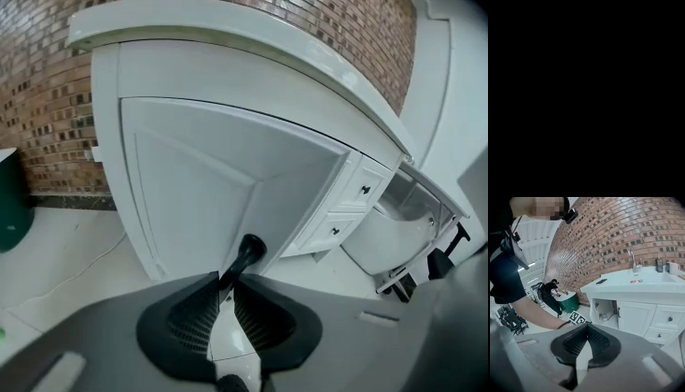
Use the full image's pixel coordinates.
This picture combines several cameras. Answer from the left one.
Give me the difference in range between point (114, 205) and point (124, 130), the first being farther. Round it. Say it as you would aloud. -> forty-nine centimetres
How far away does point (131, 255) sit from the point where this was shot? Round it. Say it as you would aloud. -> fifty-three centimetres
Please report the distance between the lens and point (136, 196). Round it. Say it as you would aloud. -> twenty-five centimetres
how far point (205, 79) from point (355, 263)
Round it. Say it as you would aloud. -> one hundred thirty-two centimetres
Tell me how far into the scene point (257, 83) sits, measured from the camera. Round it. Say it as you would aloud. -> twenty centimetres
